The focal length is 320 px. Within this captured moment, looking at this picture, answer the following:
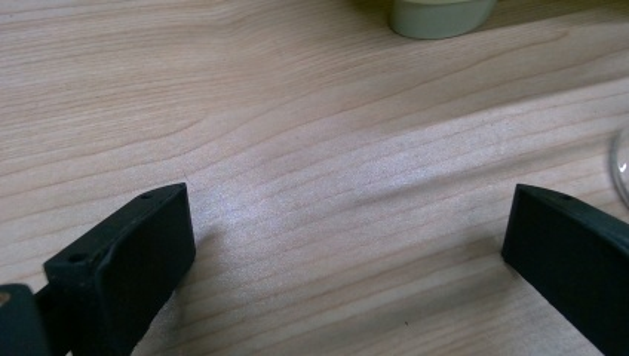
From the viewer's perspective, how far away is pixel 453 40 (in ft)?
0.445

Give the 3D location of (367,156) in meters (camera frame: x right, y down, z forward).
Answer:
(0.018, -0.008, 0.111)

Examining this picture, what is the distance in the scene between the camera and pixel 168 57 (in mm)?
132

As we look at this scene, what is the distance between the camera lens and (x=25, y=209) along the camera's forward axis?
10.3 centimetres

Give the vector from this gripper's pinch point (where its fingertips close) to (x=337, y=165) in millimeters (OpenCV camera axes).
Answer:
(-2, -12, -4)

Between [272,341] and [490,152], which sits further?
[490,152]

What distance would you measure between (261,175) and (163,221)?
0.135 ft

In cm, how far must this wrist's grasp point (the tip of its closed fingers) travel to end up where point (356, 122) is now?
2.9

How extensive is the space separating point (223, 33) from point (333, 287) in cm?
11.4

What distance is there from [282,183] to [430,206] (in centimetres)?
4.8

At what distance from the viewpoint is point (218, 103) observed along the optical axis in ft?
0.398

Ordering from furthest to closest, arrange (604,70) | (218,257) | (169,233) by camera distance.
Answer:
1. (604,70)
2. (218,257)
3. (169,233)

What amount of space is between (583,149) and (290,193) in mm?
103

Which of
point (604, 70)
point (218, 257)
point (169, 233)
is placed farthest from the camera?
point (604, 70)

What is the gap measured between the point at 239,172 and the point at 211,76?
46 millimetres

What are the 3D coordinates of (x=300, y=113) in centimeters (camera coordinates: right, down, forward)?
(-0.5, -2.4, 11.9)

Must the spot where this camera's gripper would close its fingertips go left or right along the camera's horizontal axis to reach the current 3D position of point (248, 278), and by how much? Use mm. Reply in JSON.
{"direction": "left", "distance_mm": 29}

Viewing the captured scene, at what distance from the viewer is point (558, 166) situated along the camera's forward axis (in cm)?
10.9

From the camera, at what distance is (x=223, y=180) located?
107 millimetres

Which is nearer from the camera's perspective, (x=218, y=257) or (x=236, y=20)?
(x=218, y=257)

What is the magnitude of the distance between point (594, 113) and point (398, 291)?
3.99 inches

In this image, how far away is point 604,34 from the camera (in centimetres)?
13.7

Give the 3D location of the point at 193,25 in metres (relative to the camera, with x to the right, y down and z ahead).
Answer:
(-0.053, -0.067, 0.140)

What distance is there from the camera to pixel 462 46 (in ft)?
0.440

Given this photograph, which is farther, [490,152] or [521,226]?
[490,152]

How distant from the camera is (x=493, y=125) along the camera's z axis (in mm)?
116

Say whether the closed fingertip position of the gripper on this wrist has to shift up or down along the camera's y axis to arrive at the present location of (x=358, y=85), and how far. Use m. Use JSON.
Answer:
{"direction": "up", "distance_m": 0.044}
